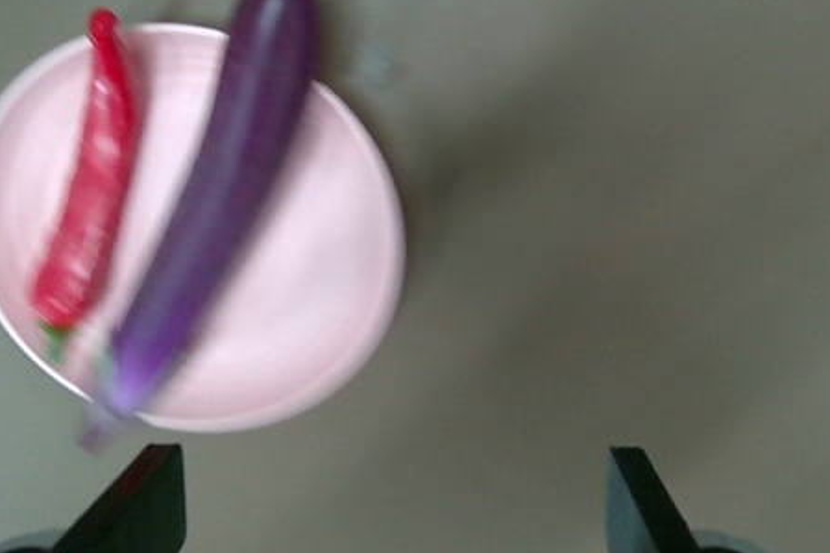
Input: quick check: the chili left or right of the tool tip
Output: left
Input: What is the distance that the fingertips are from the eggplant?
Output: 18.0 cm
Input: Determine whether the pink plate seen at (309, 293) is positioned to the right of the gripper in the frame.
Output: no
